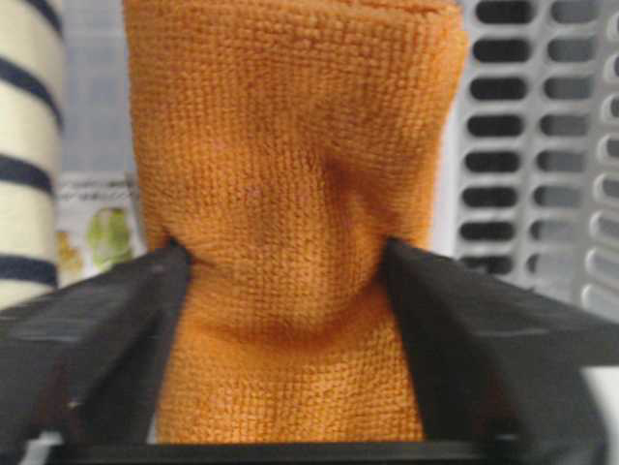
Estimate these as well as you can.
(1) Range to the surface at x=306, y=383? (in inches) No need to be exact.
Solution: The camera is 6 inches from the surface at x=306, y=383.
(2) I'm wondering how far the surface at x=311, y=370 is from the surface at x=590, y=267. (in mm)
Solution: I'd say 138 millimeters.
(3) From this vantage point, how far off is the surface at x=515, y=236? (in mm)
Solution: 240 millimeters from the camera.
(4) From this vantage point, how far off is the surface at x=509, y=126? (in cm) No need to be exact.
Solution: Depth: 23 centimeters.
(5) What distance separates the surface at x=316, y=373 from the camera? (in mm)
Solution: It's roughly 154 millimeters from the lens.
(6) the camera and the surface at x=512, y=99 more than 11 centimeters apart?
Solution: Yes
